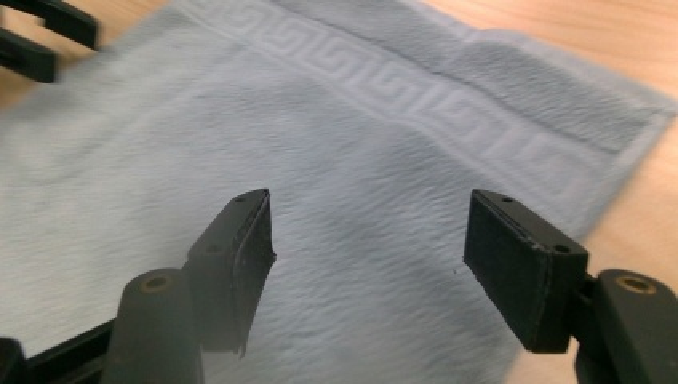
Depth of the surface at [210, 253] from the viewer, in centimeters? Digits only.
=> 6.8
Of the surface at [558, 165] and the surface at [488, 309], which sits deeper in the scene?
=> surface at [558, 165]
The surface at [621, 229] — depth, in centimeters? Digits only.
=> 14.1
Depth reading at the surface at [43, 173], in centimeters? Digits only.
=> 21.7
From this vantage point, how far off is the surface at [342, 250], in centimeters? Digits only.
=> 15.6
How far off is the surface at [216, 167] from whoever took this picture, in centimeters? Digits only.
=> 19.0
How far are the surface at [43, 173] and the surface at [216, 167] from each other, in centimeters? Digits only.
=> 12.2
